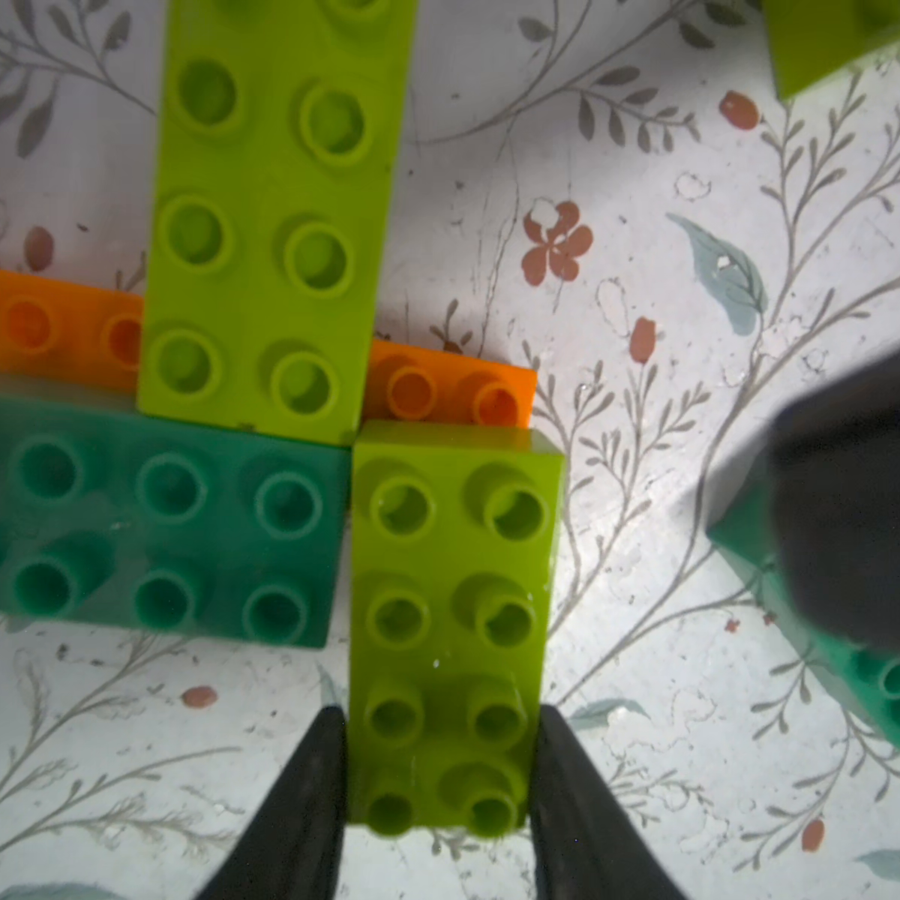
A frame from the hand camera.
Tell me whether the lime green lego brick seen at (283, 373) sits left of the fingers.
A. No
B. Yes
B.

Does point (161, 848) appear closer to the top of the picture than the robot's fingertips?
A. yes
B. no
B.

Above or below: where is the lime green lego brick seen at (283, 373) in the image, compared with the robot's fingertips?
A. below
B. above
B.

